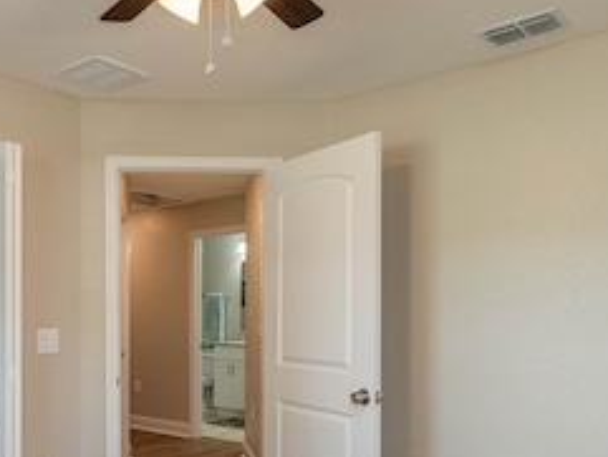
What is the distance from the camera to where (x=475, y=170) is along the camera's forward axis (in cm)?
333

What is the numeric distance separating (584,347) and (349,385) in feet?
3.17

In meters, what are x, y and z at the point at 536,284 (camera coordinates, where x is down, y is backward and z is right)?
(0.26, -3.11, 0.98)

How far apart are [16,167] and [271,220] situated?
4.32 ft

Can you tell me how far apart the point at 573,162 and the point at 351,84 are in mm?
1104

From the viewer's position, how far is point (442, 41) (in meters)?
3.07

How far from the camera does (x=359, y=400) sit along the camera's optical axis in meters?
2.90

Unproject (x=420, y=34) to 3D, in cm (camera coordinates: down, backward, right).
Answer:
(-76, -298, 44)

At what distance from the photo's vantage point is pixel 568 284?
3.03m

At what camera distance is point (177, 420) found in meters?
6.71

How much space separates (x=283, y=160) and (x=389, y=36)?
3.00 ft

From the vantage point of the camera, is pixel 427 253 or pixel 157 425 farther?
pixel 157 425

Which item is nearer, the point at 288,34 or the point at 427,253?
the point at 288,34

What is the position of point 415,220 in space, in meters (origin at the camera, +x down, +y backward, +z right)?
(-0.01, -3.46, 0.52)

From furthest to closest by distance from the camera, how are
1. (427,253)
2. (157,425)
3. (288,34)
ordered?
(157,425) → (427,253) → (288,34)

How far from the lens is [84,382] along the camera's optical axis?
334 centimetres

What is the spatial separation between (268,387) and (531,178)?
1.57m

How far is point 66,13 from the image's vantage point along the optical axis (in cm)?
259

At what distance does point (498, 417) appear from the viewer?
3113 millimetres

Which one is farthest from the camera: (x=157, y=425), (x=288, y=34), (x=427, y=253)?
(x=157, y=425)

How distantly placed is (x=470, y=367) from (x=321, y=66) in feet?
5.08

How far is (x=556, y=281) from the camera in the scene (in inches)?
121

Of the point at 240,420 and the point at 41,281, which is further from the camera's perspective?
the point at 240,420
